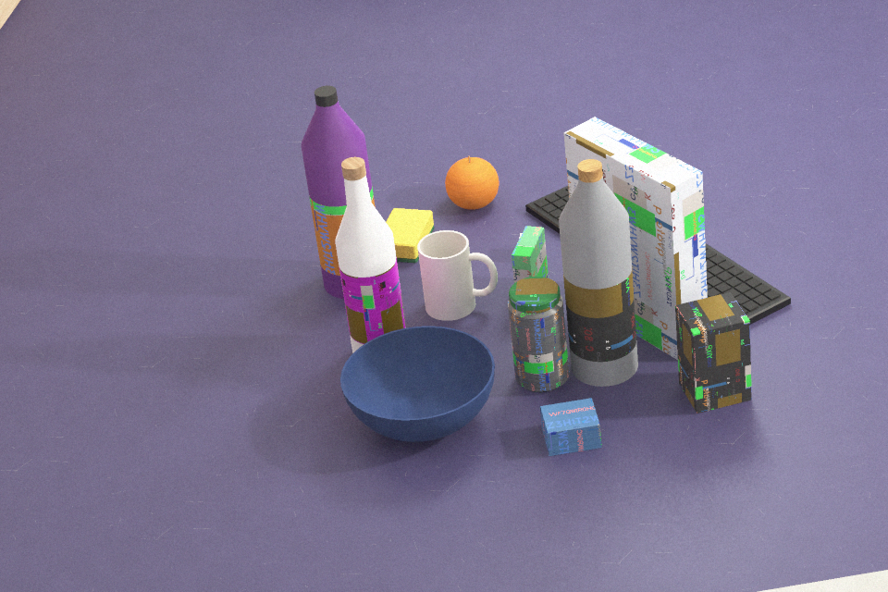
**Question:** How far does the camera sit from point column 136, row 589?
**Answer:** approx. 2.55 meters

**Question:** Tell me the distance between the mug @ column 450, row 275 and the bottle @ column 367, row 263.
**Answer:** approx. 0.17 meters

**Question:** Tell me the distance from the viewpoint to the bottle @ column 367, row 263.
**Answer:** approx. 2.77 meters

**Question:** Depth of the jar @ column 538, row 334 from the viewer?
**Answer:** approx. 2.73 meters

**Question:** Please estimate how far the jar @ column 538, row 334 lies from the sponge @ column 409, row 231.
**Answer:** approx. 0.41 meters

